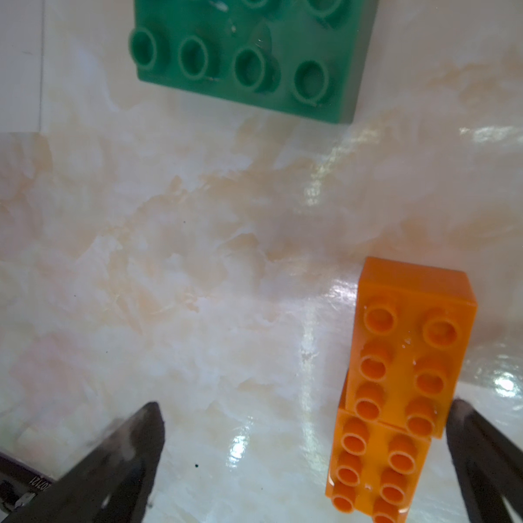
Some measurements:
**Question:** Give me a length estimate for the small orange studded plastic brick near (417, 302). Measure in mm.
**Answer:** 50

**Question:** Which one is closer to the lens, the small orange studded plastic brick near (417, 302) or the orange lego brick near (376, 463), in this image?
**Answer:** small orange studded plastic brick

